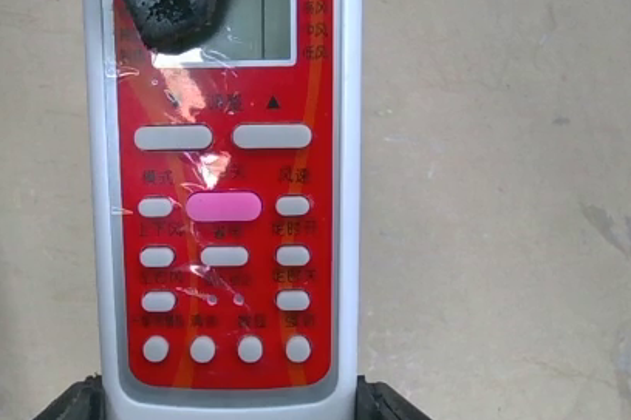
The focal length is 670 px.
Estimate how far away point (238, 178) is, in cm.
12.9
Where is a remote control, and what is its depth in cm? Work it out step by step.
Position in the image: (225, 119)
Edges: (93, 193), (359, 193)
Apparent size = 359 − 93 = 266 px
True size ≈ 5.1 cm
Distance = focal length × true size / apparent size = 670 × 5.1 / 266 = 12.8 cm
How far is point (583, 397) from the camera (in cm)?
36.5
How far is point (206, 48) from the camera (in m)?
0.125
